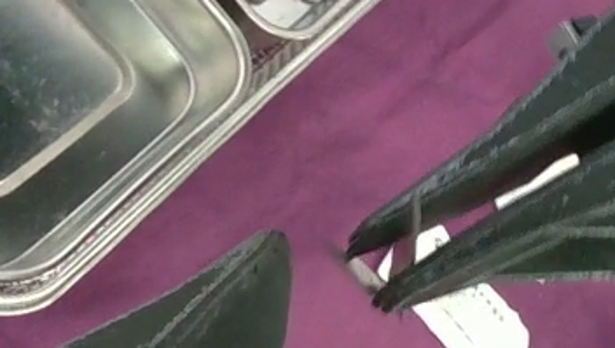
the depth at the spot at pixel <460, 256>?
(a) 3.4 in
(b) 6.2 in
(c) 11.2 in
b
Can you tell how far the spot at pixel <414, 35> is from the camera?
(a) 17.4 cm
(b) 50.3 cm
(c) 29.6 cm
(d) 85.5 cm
b
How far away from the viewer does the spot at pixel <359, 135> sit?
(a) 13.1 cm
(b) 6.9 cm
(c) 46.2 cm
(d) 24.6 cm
c
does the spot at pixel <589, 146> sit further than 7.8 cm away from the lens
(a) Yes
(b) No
a
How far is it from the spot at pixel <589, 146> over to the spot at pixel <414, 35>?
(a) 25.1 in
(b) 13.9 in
b
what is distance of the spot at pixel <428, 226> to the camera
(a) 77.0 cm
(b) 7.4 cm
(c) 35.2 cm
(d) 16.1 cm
d
